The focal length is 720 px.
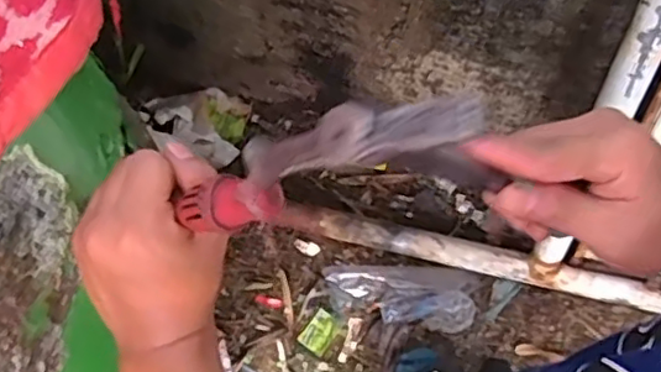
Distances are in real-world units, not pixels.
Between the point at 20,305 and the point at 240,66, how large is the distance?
1.102 meters

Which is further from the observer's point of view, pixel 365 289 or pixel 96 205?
pixel 365 289

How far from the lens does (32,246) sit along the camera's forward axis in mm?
460

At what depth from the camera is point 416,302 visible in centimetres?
141.4

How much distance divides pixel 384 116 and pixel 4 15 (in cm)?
23.0

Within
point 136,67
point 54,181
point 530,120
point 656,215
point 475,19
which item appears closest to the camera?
point 656,215

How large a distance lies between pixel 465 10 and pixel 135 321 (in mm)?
962

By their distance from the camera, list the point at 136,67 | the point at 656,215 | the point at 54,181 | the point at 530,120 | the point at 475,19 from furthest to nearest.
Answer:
the point at 136,67 → the point at 530,120 → the point at 475,19 → the point at 54,181 → the point at 656,215

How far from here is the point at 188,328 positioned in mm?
382

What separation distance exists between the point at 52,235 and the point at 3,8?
0.165m

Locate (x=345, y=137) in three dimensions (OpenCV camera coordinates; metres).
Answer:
(0.005, -0.018, 0.264)

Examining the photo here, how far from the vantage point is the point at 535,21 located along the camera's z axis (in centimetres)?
118.9

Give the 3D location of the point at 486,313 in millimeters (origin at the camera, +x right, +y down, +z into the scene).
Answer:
(302, 247, 1408)

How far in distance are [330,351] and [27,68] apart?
1.101 metres

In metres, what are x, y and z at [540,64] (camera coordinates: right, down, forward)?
(0.370, -0.213, 1.271)

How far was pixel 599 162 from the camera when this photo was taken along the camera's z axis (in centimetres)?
33.3

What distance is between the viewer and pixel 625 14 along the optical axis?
113.5cm

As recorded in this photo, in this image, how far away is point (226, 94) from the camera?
157.7 cm

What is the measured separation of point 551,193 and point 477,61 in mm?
1005

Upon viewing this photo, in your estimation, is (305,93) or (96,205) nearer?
(96,205)

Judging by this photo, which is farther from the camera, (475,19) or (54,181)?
(475,19)

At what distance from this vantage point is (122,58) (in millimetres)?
1565

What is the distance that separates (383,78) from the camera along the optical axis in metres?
1.422
